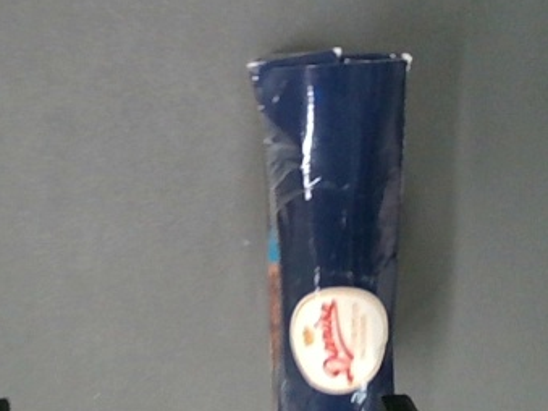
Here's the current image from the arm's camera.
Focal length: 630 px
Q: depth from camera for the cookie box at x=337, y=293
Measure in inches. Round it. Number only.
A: 9
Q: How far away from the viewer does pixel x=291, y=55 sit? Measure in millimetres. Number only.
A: 232
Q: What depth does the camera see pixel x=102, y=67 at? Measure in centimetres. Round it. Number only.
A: 27
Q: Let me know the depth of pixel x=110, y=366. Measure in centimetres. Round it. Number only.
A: 29
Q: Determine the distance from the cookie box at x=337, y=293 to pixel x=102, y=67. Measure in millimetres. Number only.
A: 139
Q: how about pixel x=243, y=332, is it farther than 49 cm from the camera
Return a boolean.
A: False
